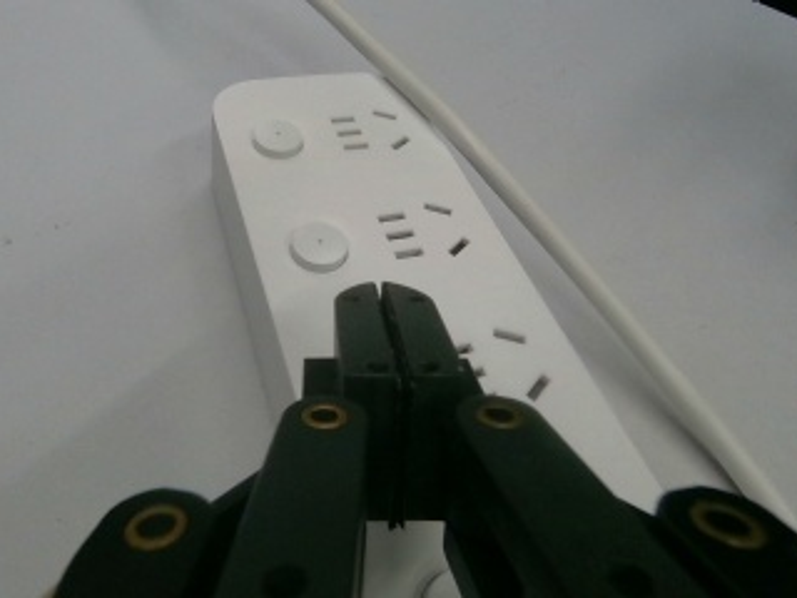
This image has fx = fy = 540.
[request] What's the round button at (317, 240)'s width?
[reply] My estimate is 14 mm.
